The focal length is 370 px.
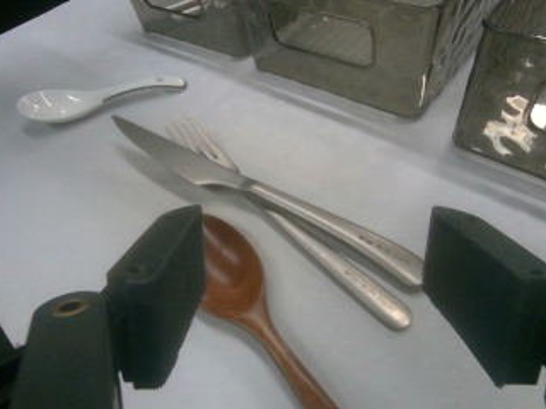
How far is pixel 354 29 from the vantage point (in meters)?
0.226

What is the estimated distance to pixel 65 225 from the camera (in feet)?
0.797

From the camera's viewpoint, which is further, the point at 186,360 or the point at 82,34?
the point at 82,34

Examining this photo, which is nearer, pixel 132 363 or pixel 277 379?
pixel 132 363

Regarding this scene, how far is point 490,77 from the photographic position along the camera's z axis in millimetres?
183

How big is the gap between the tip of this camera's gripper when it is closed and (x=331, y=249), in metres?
0.089

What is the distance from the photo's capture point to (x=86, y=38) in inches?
16.12

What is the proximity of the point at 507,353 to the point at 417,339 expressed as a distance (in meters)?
0.104

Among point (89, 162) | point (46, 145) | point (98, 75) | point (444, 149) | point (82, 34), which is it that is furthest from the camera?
point (82, 34)

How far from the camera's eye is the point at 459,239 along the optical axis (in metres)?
0.082

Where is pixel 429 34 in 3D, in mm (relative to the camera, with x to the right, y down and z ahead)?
(87, -95, 204)

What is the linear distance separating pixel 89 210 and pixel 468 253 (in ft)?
0.772

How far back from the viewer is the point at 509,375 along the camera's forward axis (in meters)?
0.070

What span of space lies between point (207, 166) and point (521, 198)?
0.182 metres

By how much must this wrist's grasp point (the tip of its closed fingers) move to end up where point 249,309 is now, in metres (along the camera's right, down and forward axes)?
(-0.022, 0.043, 0.065)

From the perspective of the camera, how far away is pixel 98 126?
1.000 feet

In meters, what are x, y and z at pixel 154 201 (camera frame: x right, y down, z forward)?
(-0.077, -0.002, 0.244)

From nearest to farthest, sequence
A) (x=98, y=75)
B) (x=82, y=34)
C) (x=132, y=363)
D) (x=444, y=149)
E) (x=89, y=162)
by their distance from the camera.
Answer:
1. (x=132, y=363)
2. (x=444, y=149)
3. (x=89, y=162)
4. (x=98, y=75)
5. (x=82, y=34)

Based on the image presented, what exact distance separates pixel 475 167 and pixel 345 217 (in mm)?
84

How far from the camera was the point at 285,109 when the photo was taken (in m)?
0.280

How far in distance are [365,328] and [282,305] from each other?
4.2 centimetres

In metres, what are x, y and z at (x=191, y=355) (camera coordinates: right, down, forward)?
(-0.039, 0.072, 0.178)

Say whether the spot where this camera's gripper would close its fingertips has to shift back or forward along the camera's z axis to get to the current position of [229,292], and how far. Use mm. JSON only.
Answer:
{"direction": "forward", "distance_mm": 70}

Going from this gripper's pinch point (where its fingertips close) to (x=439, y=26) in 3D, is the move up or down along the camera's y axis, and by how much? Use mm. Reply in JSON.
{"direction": "up", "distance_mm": 105}

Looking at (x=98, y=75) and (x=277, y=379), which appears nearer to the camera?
(x=277, y=379)

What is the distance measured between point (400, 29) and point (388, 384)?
0.183 metres

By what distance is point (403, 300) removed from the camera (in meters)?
0.177
